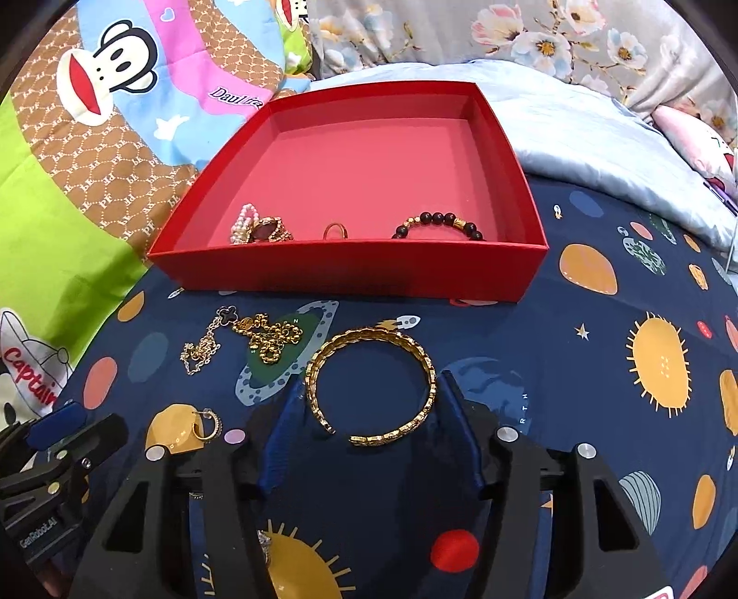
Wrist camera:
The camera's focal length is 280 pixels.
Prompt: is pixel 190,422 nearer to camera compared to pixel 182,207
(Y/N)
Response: Y

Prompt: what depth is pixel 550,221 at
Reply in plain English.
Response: About 7.5 inches from the camera.

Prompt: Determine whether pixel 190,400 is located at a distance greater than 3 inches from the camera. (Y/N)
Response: Y

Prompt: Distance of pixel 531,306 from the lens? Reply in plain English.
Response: Roughly 5.6 inches.

